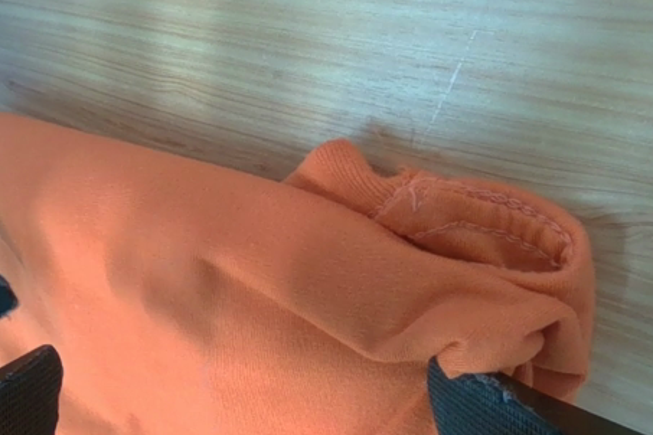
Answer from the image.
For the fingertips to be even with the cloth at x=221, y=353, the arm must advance 6 millimetres.
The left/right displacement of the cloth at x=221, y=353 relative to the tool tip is 7 millimetres to the left.
